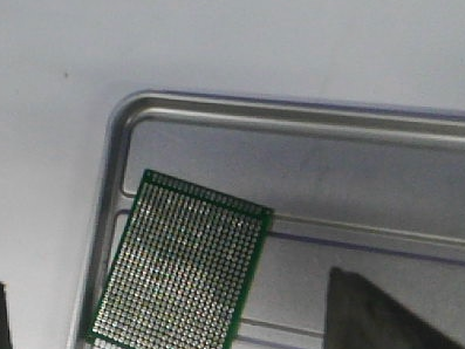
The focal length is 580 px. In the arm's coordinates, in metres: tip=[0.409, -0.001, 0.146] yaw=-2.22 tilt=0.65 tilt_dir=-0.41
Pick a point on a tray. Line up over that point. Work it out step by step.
Tray: at (415, 202)
Spot straight below the gripper: (227, 324)
Gap right in the picture ≈ 0.078 m
Gap up in the picture ≈ 0.046 m
Picture right, in the arm's axes = (cos(yaw), sin(yaw)) = (cos(-2.22), sin(-2.22)) = (-0.605, -0.797)
Picture up, in the arm's axes = (-sin(yaw), cos(yaw)) = (0.797, -0.605)
Move = gap right × picture right + gap up × picture up = 0.078 × (-0.605, -0.797) + 0.046 × (0.797, -0.605) = (-0.011, -0.090) m
Target = tip + move = (0.409, -0.001) + (-0.011, -0.090) = (0.398, -0.091) m
Length of the move = √((-0.011)² + (-0.090)²) = 0.091 m
Lined up before the move (within 0.02 m)? 0.091 ≥ 0.02, so no
